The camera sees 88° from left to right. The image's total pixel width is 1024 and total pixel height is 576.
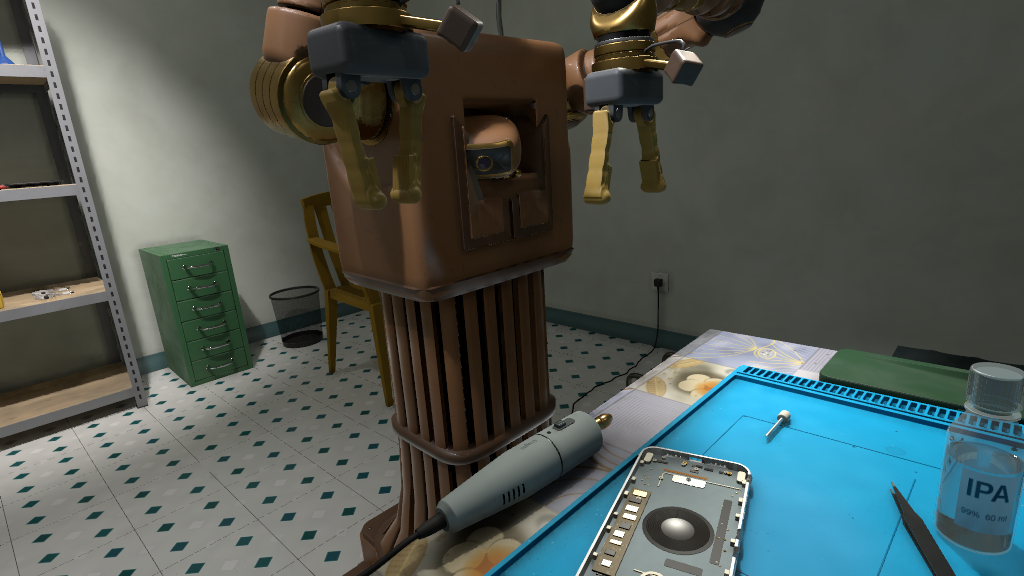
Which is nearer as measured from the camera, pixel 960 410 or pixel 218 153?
pixel 960 410

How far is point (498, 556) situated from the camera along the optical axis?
0.319 meters

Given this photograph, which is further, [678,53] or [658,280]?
[658,280]

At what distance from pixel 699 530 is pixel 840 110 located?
6.330 ft

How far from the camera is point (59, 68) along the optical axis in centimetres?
229.6

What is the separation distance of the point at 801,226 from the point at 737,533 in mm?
1938

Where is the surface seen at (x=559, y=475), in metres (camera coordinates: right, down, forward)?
(0.034, 0.133, 0.377)

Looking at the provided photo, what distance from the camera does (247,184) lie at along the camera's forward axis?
2.895m

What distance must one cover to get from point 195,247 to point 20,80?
0.880 meters

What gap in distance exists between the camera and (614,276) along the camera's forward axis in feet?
8.548

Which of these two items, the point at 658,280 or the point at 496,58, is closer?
the point at 496,58

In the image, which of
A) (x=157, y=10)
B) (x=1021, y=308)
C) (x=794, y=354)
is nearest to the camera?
(x=794, y=354)

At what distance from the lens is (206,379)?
8.174 ft

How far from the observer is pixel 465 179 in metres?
0.717

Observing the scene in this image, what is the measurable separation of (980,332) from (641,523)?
6.340ft

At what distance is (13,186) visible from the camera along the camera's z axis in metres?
1.954

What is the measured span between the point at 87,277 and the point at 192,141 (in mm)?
808

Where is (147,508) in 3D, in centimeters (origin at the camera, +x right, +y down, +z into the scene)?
(-108.7, 65.7, 158.3)

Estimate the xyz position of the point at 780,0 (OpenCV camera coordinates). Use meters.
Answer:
(0.932, -0.998, 1.843)

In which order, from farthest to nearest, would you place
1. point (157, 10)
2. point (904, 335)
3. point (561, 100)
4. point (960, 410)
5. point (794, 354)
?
point (157, 10) → point (904, 335) → point (561, 100) → point (794, 354) → point (960, 410)

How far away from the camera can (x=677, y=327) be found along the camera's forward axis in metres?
2.425

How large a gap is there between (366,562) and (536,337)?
2.110 ft

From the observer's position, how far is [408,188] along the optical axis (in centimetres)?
45.4
